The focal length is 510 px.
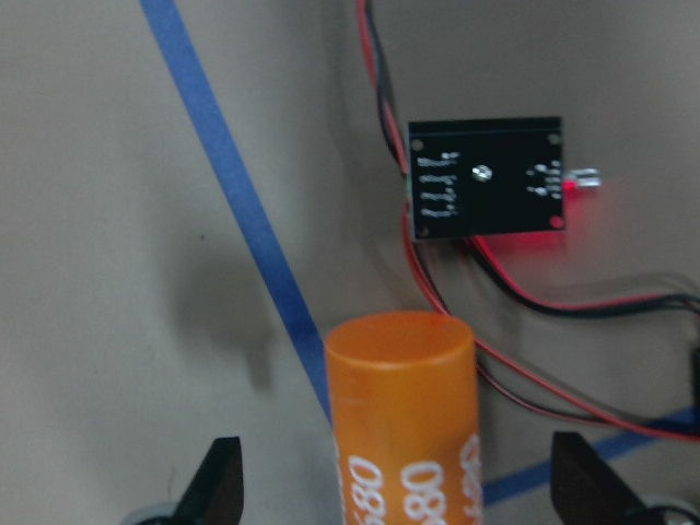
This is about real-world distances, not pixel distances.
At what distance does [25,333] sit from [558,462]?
176mm

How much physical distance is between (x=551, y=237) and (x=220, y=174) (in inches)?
4.51

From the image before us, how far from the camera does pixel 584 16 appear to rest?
6.39 inches

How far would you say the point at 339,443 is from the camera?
5.98 inches

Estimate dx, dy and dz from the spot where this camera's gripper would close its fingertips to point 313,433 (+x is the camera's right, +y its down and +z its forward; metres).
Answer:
(-0.027, 0.005, 0.026)

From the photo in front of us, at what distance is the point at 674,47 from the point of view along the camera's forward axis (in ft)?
0.54

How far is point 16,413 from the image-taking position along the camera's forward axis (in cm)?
18.0

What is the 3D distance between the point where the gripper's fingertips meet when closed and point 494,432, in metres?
0.05

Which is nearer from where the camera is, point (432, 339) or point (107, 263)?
point (432, 339)

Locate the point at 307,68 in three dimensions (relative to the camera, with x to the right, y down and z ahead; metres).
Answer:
(-0.014, -0.063, 0.162)

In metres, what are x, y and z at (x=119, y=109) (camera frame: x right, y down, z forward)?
(-0.074, -0.049, 0.162)

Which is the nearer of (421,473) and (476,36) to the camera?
(421,473)

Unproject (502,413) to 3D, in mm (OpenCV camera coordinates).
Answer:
(55, 55, 188)

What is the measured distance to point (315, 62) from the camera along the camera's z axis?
0.530ft

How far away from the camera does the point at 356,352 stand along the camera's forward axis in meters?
0.15

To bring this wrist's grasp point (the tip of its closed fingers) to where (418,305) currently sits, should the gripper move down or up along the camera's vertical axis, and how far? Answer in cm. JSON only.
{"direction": "up", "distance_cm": 4.3}

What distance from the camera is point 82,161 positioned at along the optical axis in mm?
164

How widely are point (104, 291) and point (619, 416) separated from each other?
0.629 feet

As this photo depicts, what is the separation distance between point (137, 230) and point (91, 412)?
0.07 m

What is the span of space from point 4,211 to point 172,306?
2.44 inches

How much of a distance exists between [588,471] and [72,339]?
16.5cm

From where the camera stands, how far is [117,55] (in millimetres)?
159

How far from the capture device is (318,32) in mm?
160

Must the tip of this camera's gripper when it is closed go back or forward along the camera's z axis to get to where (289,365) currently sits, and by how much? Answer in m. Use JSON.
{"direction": "forward", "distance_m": 0.020}
